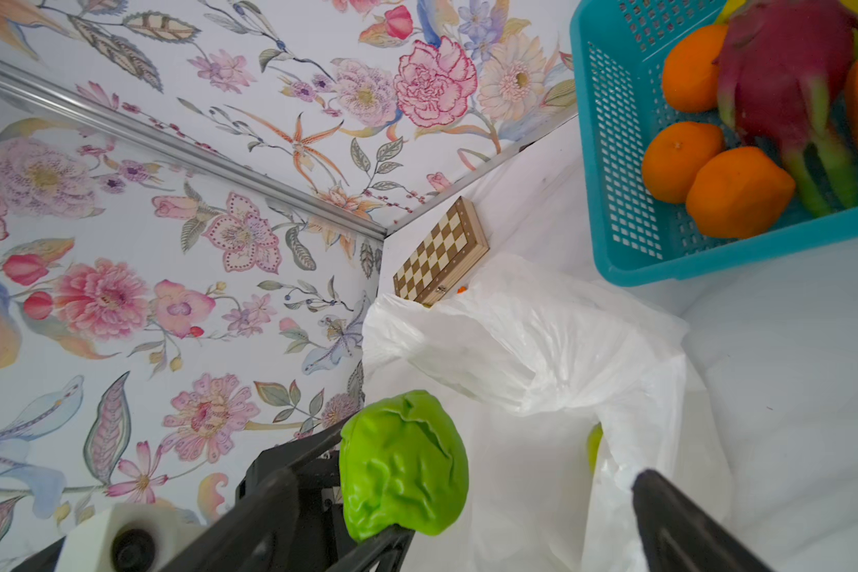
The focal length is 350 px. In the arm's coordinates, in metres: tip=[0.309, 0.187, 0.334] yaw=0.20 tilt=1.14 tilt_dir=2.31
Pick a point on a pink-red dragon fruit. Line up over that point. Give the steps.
Pink-red dragon fruit: pixel (781, 79)
Where the gripper would land: (742, 468)
Gap right in the image ≈ 0.115 m
Gap up in the image ≈ 0.256 m
Image right, in the arm's axes = (cos(yaw), sin(yaw)) = (cos(0.20), sin(0.20)) = (0.980, 0.199)
Image up, in the arm's axes = (-sin(yaw), cos(yaw)) = (-0.199, 0.980)
Move = gap right × image right + gap up × image up = 0.115 × (0.980, 0.199) + 0.256 × (-0.199, 0.980) = (0.062, 0.274) m
Target = tip + move = (0.309, 0.187) + (0.062, 0.274) = (0.371, 0.461) m
Distance to move = √(0.062² + 0.274²) = 0.281 m
Lined up before moving (within 0.02 m)? 0.281 ≥ 0.02, so no
